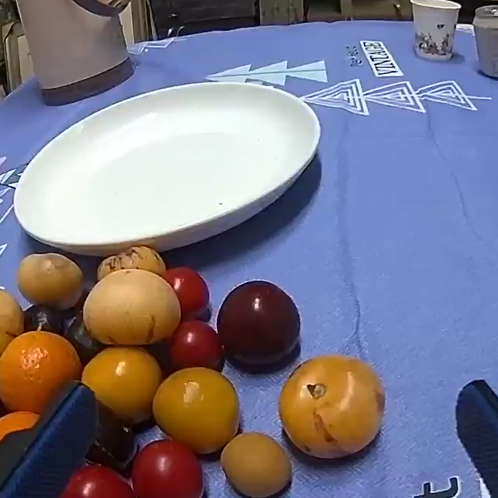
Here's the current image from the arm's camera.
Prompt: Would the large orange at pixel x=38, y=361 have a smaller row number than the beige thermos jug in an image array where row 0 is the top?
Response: no

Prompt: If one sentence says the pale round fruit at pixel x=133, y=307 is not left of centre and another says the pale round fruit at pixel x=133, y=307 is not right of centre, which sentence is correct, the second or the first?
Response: the second

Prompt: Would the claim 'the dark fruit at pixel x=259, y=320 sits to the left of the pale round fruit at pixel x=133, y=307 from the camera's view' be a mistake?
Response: yes

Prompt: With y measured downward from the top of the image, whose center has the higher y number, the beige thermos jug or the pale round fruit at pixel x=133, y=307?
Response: the pale round fruit

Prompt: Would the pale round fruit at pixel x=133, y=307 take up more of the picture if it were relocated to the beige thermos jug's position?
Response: no

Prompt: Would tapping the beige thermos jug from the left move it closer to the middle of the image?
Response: yes

